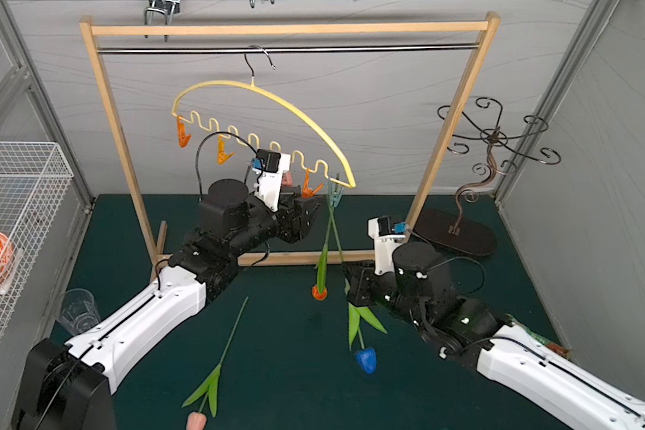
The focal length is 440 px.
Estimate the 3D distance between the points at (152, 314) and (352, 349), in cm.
36.9
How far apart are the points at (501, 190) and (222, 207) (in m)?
0.980
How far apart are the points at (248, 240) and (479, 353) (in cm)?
34.8
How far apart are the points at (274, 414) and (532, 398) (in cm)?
48.8
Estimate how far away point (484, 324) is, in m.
0.553
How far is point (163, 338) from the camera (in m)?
0.551
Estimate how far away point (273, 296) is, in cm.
103.4
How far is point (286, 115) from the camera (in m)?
0.714
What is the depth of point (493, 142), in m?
0.908
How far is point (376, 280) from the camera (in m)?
0.680
